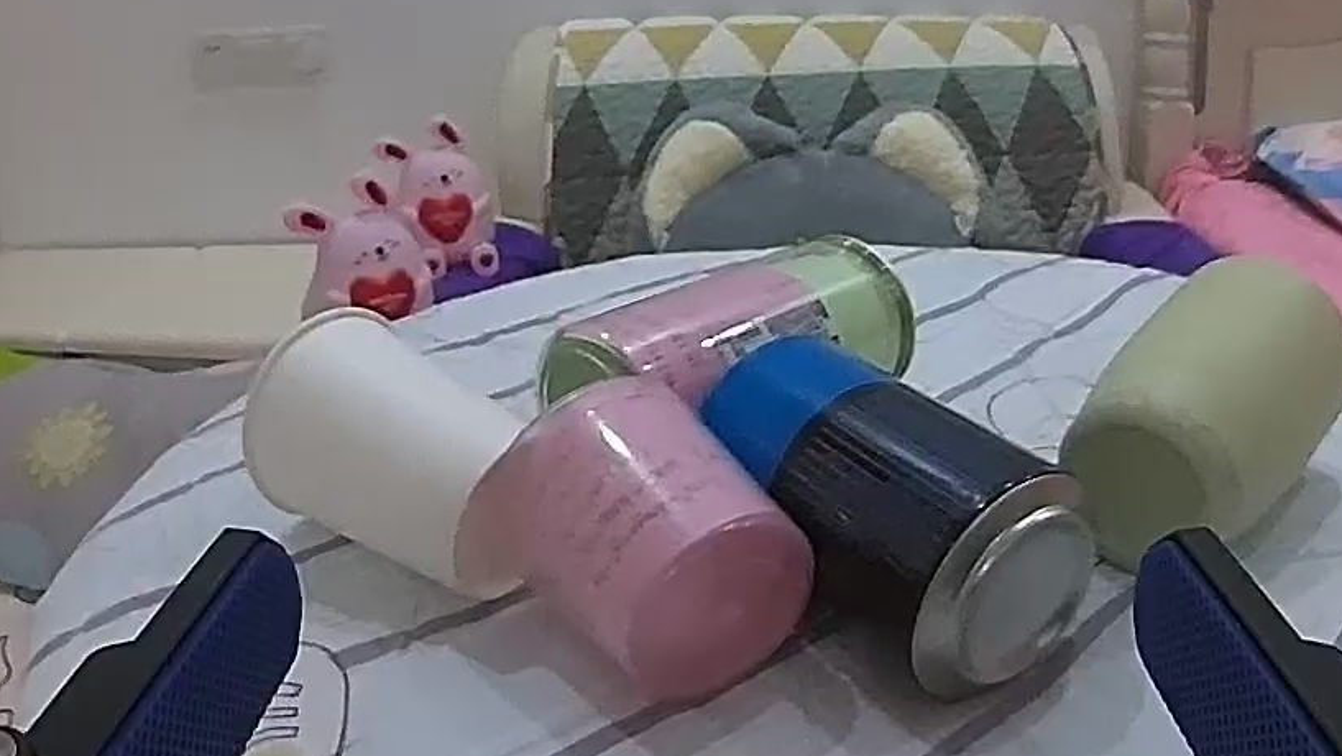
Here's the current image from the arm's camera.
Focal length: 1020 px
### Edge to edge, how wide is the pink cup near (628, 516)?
5.6 centimetres

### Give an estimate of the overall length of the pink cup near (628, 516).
8.5 centimetres

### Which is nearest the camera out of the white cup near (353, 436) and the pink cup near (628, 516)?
The pink cup

